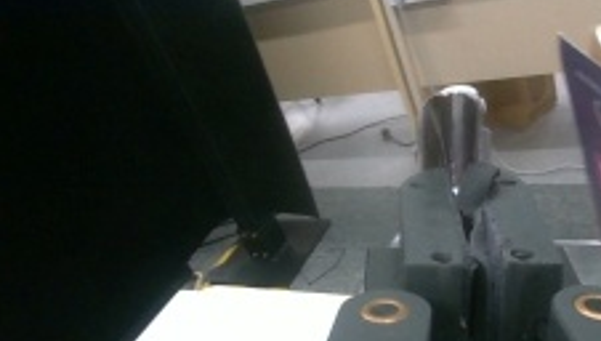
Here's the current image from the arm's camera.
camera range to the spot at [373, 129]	2.4 metres
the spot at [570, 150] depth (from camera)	1.7 metres
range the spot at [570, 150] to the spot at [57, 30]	1.5 metres
